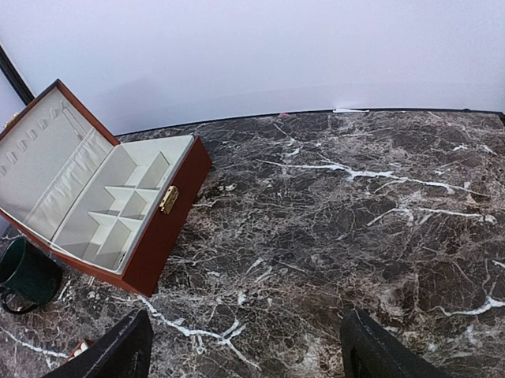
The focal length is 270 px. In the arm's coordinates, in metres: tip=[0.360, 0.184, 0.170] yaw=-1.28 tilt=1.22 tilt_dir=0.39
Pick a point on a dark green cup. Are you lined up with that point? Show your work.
Dark green cup: at (30, 276)
Spot straight below the gripper: (295, 366)
Offset right in the picture ≈ -0.361 m
Offset up in the picture ≈ 0.088 m
Picture right, in the arm's axes = (cos(yaw), sin(yaw)) = (cos(-1.28), sin(-1.28)) = (0.287, -0.958)
Picture up, in the arm's axes = (-sin(yaw), cos(yaw)) = (0.958, 0.287)
Move = offset right × picture right + offset up × picture up = -0.361 × (0.287, -0.958) + 0.088 × (0.958, 0.287) = (-0.019, 0.371) m
Goal = tip + move = (0.360, 0.184) + (-0.019, 0.371) = (0.341, 0.555) m
Distance to move = √((-0.019)² + 0.371²) = 0.371 m
Lined up (within 0.02 m)? 0.371 ≥ 0.02, so no
